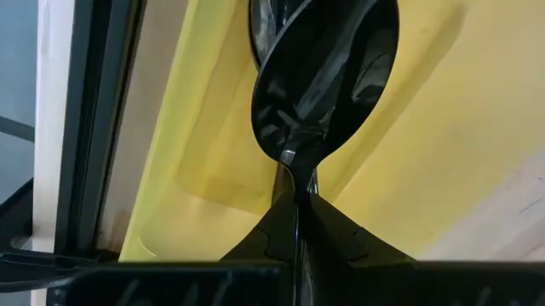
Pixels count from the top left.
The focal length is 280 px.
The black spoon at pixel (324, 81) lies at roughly 7.2 cm from the camera.
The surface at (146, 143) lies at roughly 16.2 cm from the camera.
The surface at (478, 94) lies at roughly 15.8 cm from the camera.
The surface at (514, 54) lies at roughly 14.7 cm from the camera.
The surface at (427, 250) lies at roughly 23.8 cm from the camera.
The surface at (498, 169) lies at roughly 19.1 cm from the camera.
